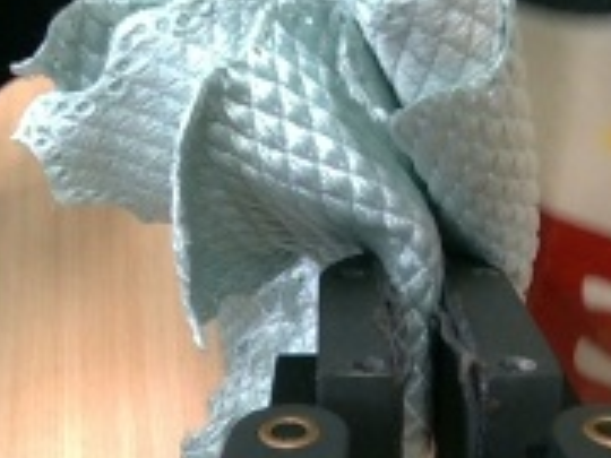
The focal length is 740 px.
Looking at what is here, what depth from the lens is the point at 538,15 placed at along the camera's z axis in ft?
0.259

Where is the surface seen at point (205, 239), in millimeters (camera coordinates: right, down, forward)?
(-13, 1, 99)

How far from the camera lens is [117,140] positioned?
0.326 ft

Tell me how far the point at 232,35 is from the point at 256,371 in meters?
0.045

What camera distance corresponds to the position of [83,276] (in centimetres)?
29.2

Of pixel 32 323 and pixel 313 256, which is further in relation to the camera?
pixel 32 323

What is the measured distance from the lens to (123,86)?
0.313 ft

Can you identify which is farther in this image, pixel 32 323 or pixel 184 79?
pixel 32 323

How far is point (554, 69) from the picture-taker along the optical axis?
8.1 cm

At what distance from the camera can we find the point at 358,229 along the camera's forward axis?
0.298 feet

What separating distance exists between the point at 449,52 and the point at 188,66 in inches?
1.31

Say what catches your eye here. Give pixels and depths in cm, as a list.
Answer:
- cloth (310, 110): 8.8 cm

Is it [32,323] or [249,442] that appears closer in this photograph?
[249,442]

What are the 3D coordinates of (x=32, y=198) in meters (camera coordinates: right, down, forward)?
(-0.118, -0.013, 0.329)

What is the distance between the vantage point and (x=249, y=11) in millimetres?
89

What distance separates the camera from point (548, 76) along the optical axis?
0.080m

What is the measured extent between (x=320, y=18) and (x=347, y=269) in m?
0.030

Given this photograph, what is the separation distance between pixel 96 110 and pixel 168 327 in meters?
0.174
